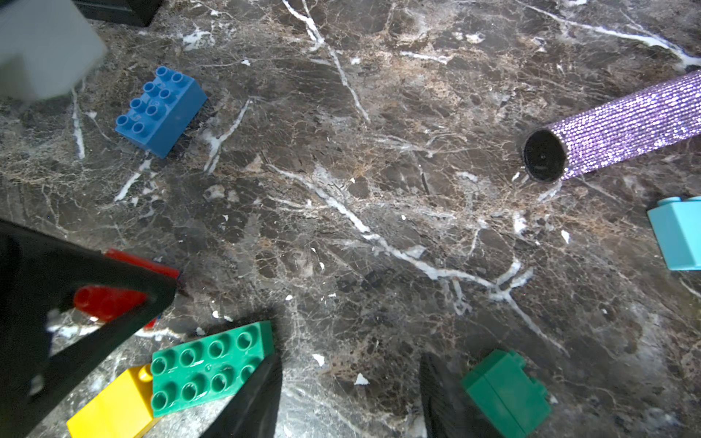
<question>Is a left pan the correct fix for the yellow brick at (118, 414) being off-centre?
(A) no (B) yes</question>
<answer>(B)</answer>
<question>Pushed sideways the short way to the frame's border, which border does the yellow brick at (118, 414) hit, left or right?
(A) left (B) right</question>
<answer>(A)</answer>
<question>Using top-left origin pixel coordinates, which of the yellow brick at (118, 414) or the small blue brick at (161, 113) has the maximum vertical coordinate?
(A) the yellow brick (B) the small blue brick</question>
<answer>(A)</answer>
<question>Is nudging the small blue brick at (161, 113) to the left in the camera frame the way to close the gap between it and the gripper?
(A) yes (B) no</question>
<answer>(B)</answer>
